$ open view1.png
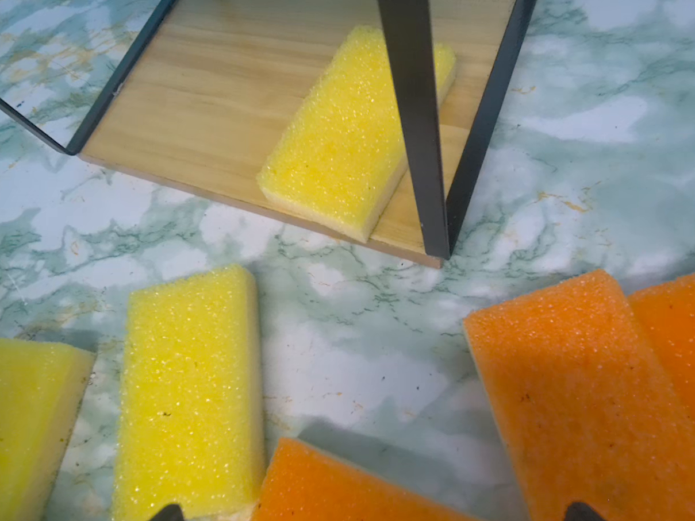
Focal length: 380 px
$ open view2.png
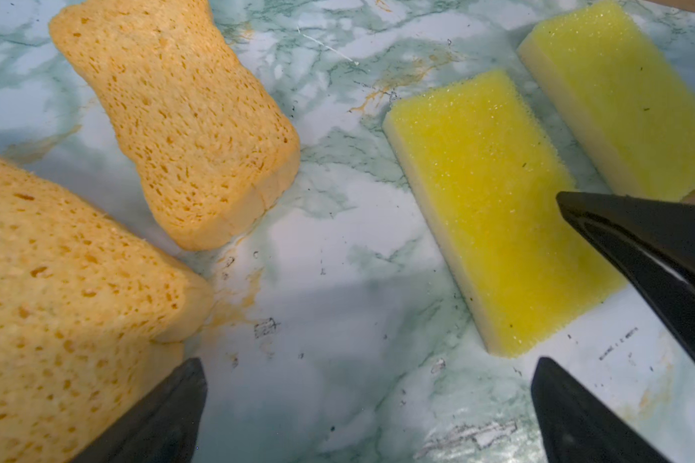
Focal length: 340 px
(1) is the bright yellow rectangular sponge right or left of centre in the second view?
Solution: Right.
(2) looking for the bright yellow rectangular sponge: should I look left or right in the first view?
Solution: Left.
